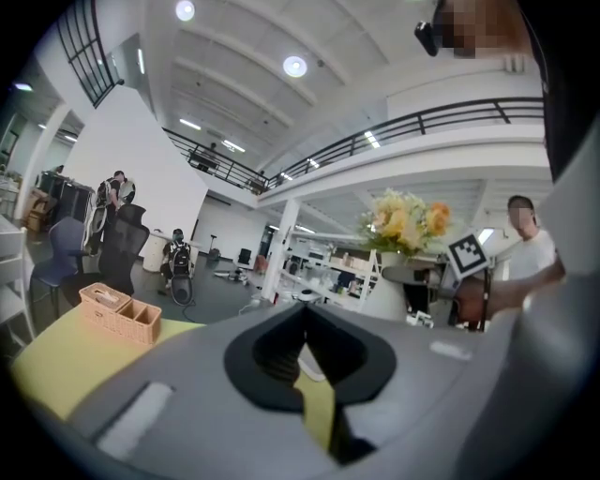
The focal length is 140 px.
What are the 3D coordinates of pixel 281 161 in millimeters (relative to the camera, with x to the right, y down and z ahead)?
(-1112, -4097, 7373)

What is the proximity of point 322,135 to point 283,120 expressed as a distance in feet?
5.680

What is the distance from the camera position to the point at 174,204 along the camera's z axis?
94.82 inches

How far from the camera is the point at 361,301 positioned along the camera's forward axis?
1474mm

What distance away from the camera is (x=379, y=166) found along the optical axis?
1.707 meters

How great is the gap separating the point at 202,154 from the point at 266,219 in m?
3.800

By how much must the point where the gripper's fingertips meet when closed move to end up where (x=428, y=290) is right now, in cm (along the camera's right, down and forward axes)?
(21.8, 4.6, 8.1)

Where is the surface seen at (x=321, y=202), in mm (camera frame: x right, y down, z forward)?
(542, -884, 3852)

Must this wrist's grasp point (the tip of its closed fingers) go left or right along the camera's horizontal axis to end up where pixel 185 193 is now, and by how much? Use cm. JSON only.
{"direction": "left", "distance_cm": 257.8}

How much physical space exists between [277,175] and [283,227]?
3005 mm

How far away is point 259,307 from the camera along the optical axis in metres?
2.439

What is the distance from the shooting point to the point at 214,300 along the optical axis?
82.12 inches

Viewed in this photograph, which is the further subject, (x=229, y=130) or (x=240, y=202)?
(x=229, y=130)

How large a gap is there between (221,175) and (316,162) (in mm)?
3710

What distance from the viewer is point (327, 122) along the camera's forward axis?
142.09 inches

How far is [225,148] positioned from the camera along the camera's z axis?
657.9cm

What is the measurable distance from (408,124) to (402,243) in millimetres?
2808

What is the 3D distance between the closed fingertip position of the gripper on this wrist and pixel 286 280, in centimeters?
332.2

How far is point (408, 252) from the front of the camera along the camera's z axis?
0.233 m

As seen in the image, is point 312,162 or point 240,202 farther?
point 240,202

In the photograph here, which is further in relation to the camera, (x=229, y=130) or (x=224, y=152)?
(x=224, y=152)

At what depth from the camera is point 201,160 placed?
393.4 cm

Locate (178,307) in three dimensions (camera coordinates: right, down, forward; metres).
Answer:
(-1.693, 1.013, 1.452)

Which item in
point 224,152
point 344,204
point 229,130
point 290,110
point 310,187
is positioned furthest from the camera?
point 224,152

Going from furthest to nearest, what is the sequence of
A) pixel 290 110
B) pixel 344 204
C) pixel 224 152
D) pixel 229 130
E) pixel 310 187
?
1. pixel 224 152
2. pixel 229 130
3. pixel 290 110
4. pixel 344 204
5. pixel 310 187

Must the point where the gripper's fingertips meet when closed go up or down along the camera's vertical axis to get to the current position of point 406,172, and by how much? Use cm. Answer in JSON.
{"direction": "up", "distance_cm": 80.7}

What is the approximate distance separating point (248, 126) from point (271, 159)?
1988mm
